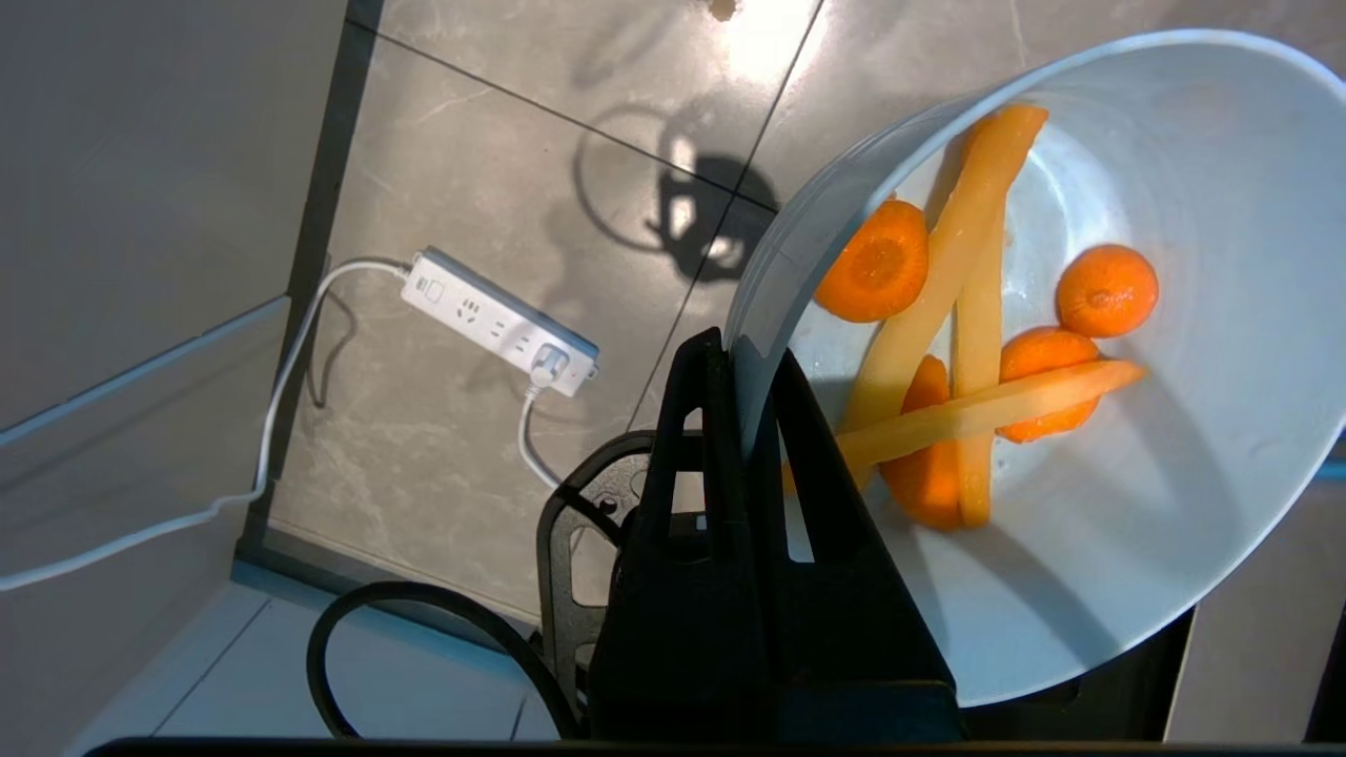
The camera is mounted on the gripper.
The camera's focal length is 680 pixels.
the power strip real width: 6 centimetres
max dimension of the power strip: 22 centimetres
